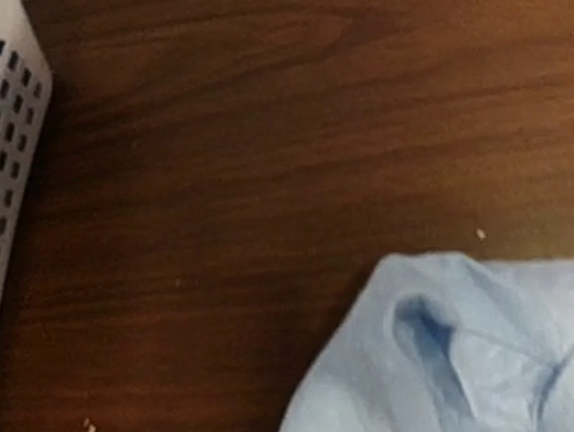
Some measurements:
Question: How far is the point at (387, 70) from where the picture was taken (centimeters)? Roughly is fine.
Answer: about 22 cm

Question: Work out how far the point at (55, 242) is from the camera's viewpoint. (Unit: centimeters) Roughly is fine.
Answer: about 24 cm

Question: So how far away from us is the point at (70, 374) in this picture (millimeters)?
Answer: about 225 mm

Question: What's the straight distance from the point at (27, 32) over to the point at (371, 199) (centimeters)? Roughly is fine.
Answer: about 14 cm

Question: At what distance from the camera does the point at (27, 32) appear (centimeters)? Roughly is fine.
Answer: about 21 cm

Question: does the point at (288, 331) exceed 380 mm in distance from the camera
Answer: no

